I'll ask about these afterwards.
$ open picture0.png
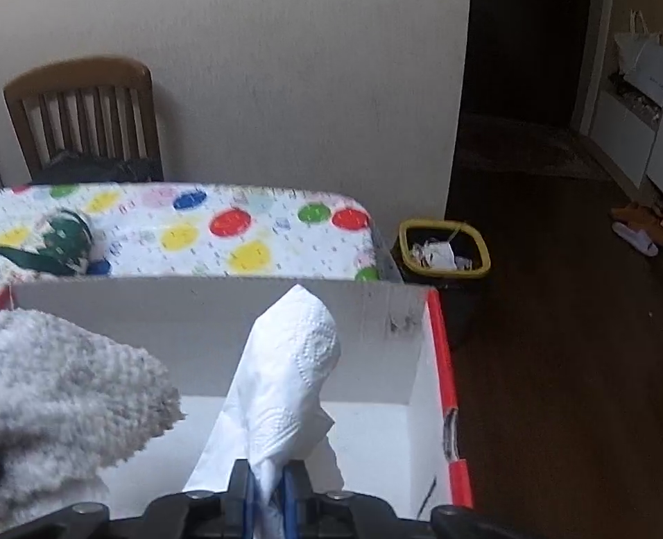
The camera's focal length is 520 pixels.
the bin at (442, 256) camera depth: 1.31 m.
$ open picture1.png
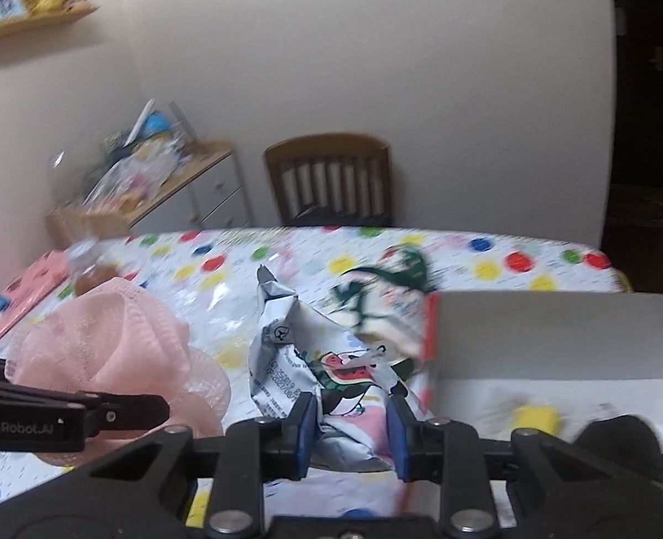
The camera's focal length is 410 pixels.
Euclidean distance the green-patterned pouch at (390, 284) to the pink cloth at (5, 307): 0.87 m.
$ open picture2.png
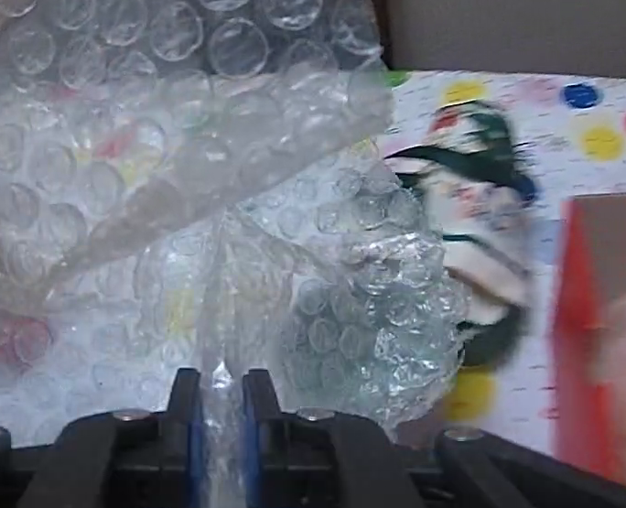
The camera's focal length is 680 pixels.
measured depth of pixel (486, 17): 1.25 m.
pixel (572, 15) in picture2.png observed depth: 1.21 m.
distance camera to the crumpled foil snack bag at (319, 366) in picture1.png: 0.16 m.
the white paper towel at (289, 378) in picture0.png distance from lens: 0.15 m.
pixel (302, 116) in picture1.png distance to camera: 1.29 m.
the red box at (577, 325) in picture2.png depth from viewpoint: 0.29 m.
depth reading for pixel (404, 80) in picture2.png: 0.64 m.
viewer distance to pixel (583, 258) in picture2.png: 0.29 m.
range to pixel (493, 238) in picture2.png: 0.41 m.
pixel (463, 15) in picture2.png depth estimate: 1.26 m.
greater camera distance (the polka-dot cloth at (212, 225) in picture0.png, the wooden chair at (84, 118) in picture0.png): The wooden chair.
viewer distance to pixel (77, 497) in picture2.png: 0.07 m.
